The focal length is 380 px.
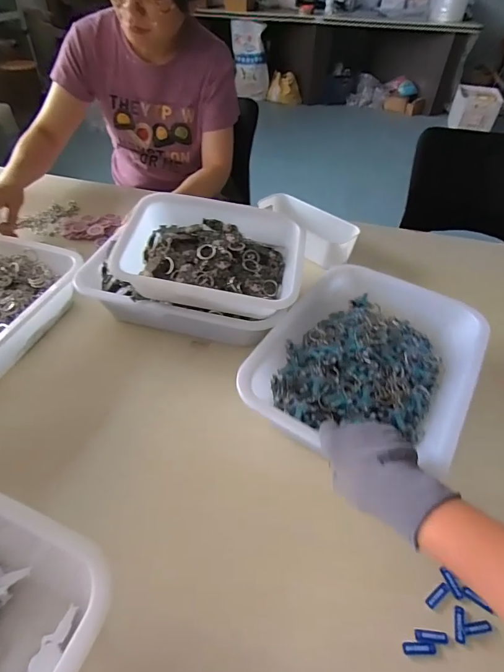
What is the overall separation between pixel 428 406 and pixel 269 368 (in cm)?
21.5

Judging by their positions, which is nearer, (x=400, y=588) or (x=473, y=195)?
(x=400, y=588)

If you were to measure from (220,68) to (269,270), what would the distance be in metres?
0.639

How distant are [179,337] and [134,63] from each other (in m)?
0.715

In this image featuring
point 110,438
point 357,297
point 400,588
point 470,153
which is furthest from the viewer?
point 470,153

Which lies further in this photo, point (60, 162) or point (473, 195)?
point (60, 162)

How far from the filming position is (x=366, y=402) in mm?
483

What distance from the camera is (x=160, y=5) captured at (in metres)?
0.750

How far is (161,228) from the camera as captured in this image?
1.986ft

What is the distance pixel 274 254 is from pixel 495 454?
2.409 ft

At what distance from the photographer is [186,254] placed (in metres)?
0.557

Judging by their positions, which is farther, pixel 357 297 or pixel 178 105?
pixel 178 105

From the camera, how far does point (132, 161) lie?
1.067m

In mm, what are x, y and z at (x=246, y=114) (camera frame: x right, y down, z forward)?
(-18, -755, 1300)

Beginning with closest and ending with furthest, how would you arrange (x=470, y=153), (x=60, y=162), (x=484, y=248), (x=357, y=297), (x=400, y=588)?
(x=400, y=588) < (x=357, y=297) < (x=484, y=248) < (x=470, y=153) < (x=60, y=162)

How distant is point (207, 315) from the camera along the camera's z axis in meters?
0.551

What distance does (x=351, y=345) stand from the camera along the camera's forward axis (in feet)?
1.738

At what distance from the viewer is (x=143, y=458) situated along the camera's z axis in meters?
0.503

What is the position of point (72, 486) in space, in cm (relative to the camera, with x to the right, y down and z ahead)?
(-21.9, 18.4, 46.5)

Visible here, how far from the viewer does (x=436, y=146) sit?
109.8 centimetres

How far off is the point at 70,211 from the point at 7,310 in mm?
395

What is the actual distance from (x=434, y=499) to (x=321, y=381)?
218 mm

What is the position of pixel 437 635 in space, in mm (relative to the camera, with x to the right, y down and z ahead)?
(173, 280, 356)
